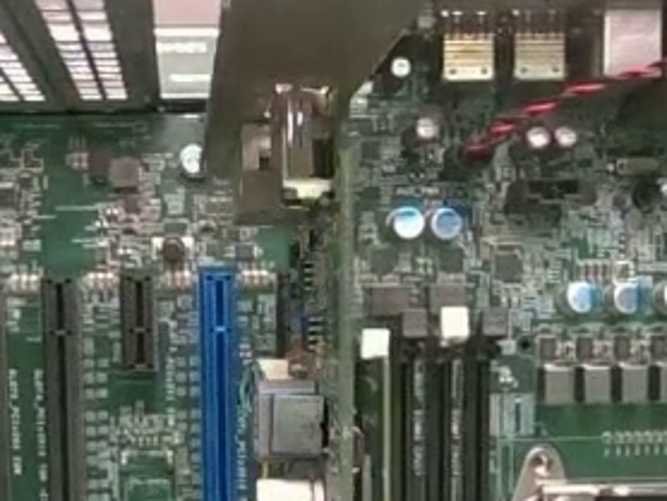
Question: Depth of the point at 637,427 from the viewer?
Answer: It's 10.4 inches away.

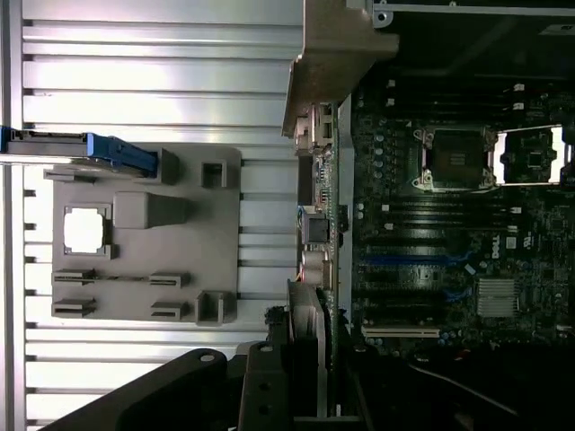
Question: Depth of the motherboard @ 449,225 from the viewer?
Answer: It's 15.8 inches away.

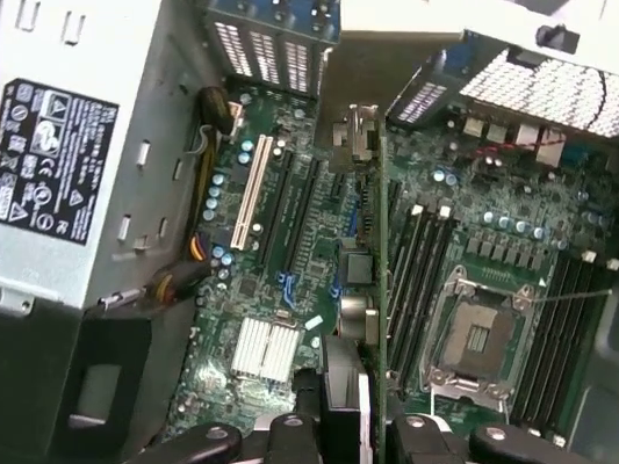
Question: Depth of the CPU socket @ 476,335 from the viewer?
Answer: It's 13.7 inches away.

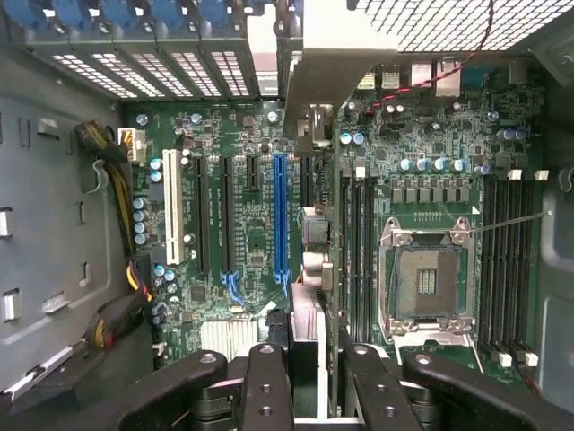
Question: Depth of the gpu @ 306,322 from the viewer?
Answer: It's 4.8 inches away.

